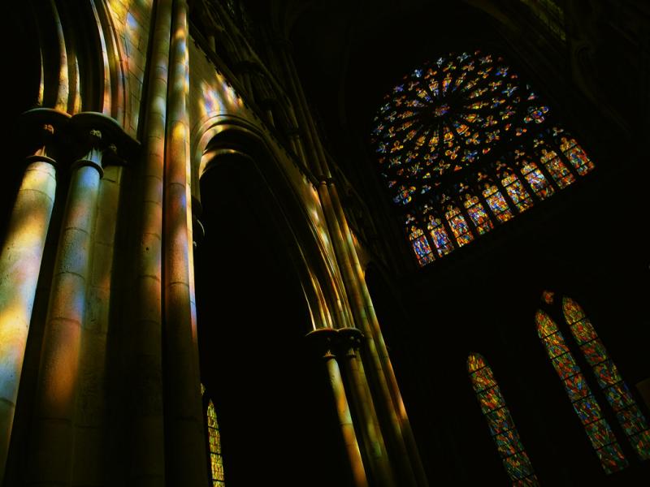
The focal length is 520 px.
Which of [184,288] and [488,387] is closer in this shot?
[184,288]

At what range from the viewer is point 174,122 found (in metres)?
3.62

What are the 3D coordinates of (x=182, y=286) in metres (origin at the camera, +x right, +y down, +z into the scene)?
(-0.75, 0.23, 2.76)

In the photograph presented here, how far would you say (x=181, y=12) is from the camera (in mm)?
4934

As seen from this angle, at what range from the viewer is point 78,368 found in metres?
2.15

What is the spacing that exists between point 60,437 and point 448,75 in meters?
13.0

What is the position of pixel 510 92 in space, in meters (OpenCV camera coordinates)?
(4.22, -3.43, 11.90)

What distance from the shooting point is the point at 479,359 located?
31.0ft

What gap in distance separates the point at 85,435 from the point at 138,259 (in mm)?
942

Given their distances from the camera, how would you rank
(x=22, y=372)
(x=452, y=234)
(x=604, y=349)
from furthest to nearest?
(x=452, y=234)
(x=604, y=349)
(x=22, y=372)

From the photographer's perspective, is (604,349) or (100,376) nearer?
(100,376)

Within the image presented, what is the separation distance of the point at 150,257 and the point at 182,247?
0.77 ft

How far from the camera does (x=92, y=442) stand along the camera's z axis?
2068mm

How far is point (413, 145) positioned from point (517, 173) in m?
2.81

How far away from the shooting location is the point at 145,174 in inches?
123

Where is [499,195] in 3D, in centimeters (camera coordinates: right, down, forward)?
(360, -100, 1080)

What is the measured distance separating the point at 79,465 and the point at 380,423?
13.1 feet

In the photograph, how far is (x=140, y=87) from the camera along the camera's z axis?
383cm

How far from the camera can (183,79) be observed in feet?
13.3

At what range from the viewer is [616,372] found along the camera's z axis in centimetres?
822

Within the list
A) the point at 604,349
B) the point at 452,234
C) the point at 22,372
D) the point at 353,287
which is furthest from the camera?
the point at 452,234

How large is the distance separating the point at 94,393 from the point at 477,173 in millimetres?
10272

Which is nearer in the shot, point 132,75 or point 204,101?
point 132,75
